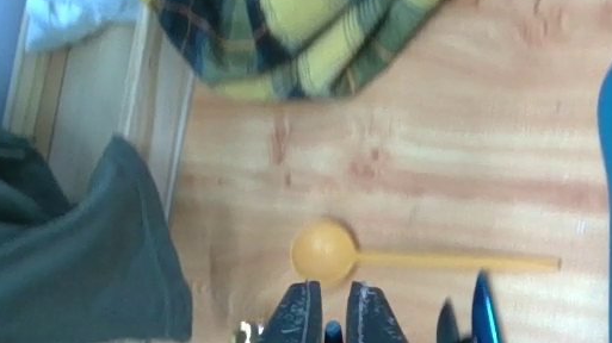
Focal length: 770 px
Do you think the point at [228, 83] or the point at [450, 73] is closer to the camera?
the point at [450, 73]
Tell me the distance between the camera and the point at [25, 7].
approx. 0.738 metres
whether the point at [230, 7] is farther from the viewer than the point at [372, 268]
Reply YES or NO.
YES
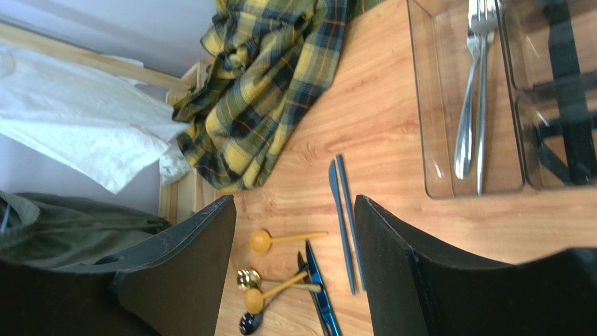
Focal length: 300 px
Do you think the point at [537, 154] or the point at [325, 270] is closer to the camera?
the point at [537, 154]
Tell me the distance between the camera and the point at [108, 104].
approx. 0.672 metres
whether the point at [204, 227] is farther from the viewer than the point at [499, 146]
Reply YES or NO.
NO
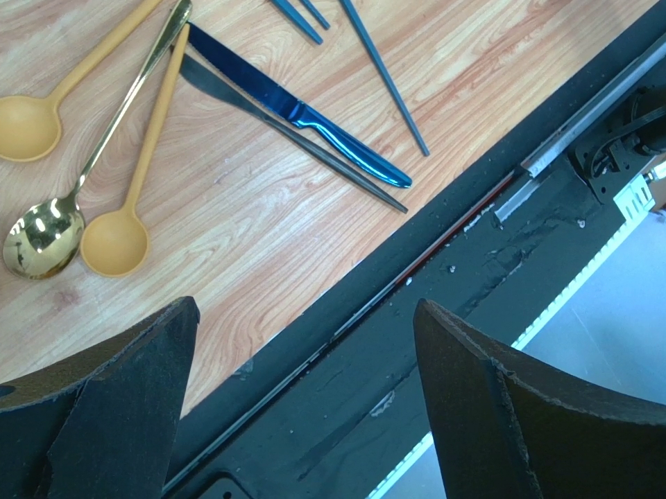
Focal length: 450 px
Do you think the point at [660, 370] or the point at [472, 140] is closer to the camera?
the point at [472, 140]
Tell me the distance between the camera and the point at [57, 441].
approx. 0.064 metres
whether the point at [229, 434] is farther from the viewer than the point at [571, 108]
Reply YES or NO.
NO
